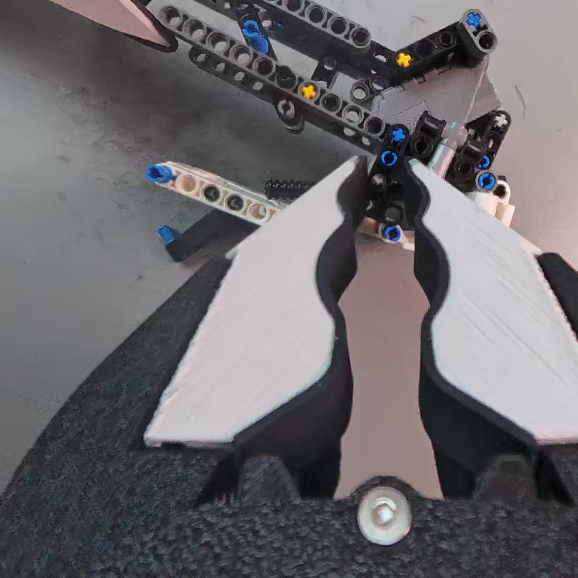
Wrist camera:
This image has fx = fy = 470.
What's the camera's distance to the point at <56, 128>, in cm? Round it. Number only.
22

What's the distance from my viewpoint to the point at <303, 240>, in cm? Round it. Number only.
10

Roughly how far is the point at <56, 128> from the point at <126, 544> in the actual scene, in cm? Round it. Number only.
20

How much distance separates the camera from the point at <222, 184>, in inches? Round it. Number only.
6

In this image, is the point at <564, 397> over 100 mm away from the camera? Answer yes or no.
No.

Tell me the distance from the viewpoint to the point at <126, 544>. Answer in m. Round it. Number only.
0.06

